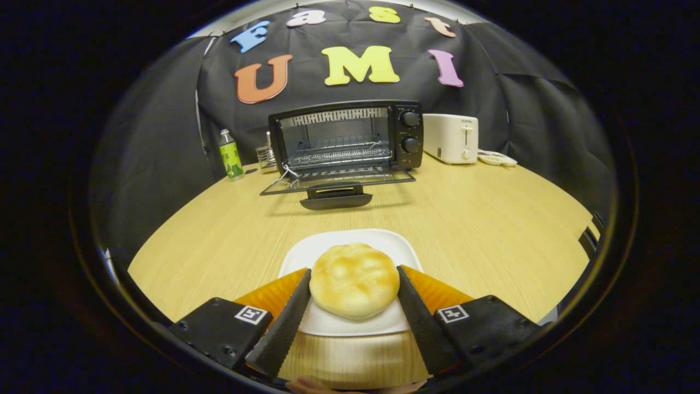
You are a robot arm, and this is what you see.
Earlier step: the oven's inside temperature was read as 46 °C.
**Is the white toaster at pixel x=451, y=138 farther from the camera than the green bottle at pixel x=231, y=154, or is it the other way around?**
The green bottle.

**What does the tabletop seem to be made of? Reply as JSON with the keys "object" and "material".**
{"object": "tabletop", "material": "wood"}

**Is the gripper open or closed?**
Open, around the bread

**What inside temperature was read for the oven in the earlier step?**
The oven's inside temperature was read as 46 °C.

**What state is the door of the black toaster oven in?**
The toaster oven's door is open, folded down at the front.

